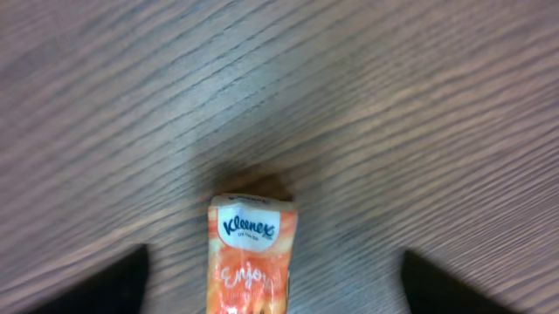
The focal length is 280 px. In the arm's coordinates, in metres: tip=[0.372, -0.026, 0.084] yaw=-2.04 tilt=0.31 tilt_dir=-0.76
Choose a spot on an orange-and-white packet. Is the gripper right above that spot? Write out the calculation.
Orange-and-white packet: at (251, 221)
Going straight down, the gripper lands at: (266, 201)
Offset right in the image ≈ -0.008 m
Offset up in the image ≈ -0.010 m
Image right, in the arm's axes = (cos(yaw), sin(yaw)) = (cos(-2.04), sin(-2.04)) = (-0.452, -0.892)
Image up, in the arm's axes = (-sin(yaw), cos(yaw)) = (0.892, -0.452)
Move = offset right · image right + offset up · image up = -0.008 · (-0.452, -0.892) + (-0.010) · (0.892, -0.452) = (-0.005, 0.012) m
New position = tip + move = (0.372, -0.026) + (-0.005, 0.012) = (0.367, -0.014) m
Distance to move = √((-0.005)² + 0.012²) = 0.013 m
Lined up (within 0.02 m)? 0.013 < 0.02, so yes
